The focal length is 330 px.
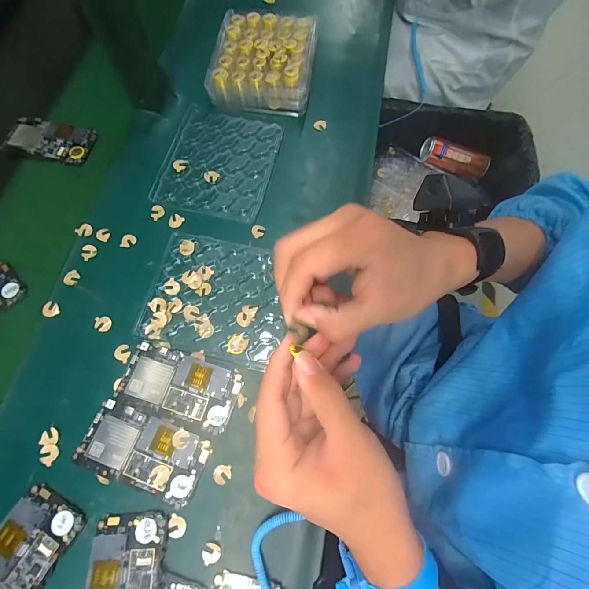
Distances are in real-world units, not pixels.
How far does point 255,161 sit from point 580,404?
42.8cm

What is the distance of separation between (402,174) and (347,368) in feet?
1.982

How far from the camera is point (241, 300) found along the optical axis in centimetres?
39.5

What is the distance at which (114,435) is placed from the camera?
343 mm

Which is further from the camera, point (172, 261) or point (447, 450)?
point (172, 261)

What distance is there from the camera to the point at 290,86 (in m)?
0.463

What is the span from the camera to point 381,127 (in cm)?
69.8

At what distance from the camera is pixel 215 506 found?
32.9 cm

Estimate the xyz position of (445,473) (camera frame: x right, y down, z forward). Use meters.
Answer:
(0.130, 0.154, 0.287)

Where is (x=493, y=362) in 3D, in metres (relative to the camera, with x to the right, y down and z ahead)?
(0.185, 0.063, 0.308)

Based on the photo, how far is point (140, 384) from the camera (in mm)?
359

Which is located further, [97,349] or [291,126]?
[291,126]

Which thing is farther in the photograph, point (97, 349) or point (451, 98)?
point (451, 98)

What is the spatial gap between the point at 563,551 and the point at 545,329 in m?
0.153

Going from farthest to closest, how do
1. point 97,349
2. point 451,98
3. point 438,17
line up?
point 451,98
point 438,17
point 97,349

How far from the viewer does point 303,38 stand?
48.8 centimetres

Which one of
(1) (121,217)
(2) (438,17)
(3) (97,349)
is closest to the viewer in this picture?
(3) (97,349)

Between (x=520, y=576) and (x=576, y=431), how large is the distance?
0.293 feet

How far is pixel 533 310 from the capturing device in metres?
0.289

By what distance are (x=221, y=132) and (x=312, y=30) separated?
21.9 centimetres

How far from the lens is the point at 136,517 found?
0.320 meters

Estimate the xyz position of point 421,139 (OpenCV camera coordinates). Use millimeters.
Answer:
(281, -344, 736)

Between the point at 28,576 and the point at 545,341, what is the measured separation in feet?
1.621
